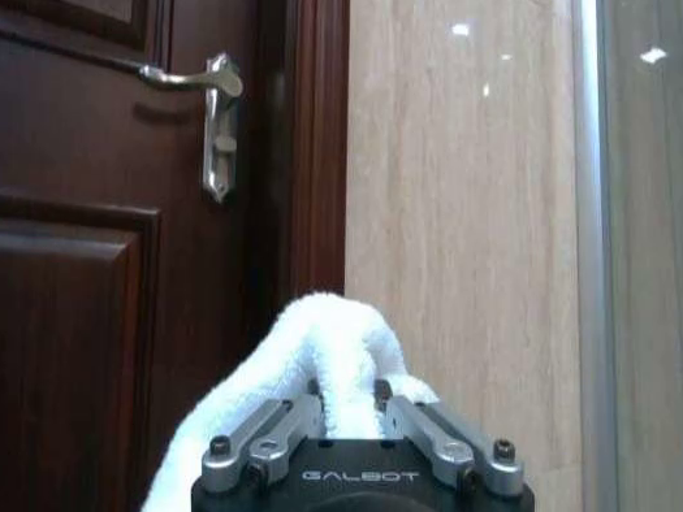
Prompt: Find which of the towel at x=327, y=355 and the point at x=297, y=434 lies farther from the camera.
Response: The towel at x=327, y=355, it's more distant.

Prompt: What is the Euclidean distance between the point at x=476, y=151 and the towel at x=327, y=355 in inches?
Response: roughly 20.2 inches

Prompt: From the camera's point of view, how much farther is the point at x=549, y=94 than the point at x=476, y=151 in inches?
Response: Roughly 4.1 inches.

